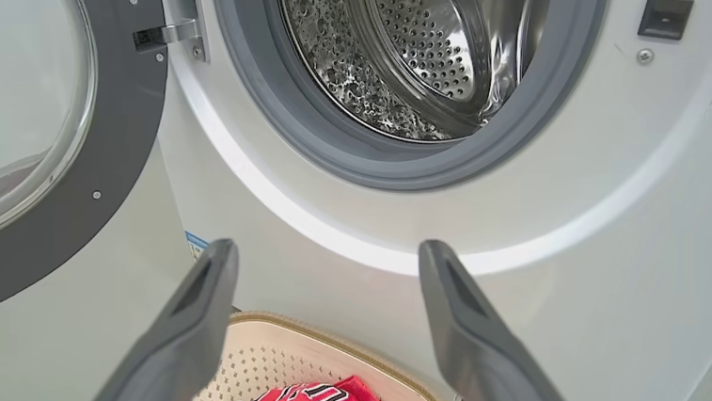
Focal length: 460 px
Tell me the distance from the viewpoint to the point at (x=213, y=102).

Approximately 0.495 metres.

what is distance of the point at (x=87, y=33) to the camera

Approximately 0.373 metres.

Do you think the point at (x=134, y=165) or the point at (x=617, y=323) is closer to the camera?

The point at (x=617, y=323).

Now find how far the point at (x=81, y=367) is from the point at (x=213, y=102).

Approximately 0.427 metres.

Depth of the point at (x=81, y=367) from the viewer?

Approximately 0.604 metres.

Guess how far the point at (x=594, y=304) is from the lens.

Approximately 0.343 metres.

